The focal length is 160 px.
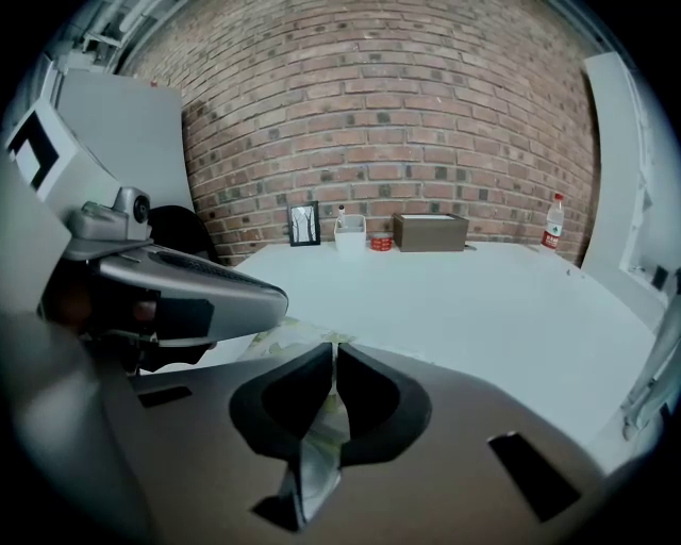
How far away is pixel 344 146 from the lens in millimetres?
434

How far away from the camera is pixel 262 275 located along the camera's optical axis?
0.394m

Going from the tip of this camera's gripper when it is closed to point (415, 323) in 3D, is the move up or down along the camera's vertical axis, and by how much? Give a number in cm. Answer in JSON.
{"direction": "down", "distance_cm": 3.1}

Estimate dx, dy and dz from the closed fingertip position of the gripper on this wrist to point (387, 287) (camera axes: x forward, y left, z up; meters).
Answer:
(0.197, -0.101, 0.012)

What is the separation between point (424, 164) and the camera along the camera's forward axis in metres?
0.425

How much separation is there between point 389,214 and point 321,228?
24.2 cm

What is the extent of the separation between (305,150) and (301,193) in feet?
0.467

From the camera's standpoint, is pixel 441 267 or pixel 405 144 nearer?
pixel 441 267

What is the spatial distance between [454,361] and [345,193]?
513mm

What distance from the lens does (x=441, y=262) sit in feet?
1.215

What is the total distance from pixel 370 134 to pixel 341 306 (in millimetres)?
501

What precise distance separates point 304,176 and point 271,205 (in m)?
0.166

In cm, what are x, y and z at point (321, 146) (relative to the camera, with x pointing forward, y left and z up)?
(44.0, 5.5, 38.3)

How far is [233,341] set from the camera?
21.1 centimetres

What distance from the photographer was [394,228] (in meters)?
0.512

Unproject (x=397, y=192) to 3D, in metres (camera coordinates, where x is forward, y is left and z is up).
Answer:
(0.478, -0.189, 0.242)

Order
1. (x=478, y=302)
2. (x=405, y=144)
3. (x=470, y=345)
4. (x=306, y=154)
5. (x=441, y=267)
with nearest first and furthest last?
(x=470, y=345) < (x=478, y=302) < (x=441, y=267) < (x=405, y=144) < (x=306, y=154)

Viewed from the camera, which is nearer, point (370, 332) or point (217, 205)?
point (370, 332)

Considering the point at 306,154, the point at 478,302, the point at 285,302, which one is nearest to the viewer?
the point at 285,302

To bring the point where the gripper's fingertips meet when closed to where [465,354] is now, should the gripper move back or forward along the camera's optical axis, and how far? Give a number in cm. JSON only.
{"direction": "forward", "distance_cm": 5.2}

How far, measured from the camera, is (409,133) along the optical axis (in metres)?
0.388

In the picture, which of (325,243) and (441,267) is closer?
(441,267)

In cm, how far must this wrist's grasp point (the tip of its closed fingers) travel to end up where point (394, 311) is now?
17.0

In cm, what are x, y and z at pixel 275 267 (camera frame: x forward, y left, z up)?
(42.5, 17.6, -0.2)

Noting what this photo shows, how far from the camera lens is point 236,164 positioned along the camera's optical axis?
48.4 centimetres

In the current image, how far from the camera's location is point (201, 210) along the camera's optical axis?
583mm

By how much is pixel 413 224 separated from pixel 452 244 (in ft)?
0.454
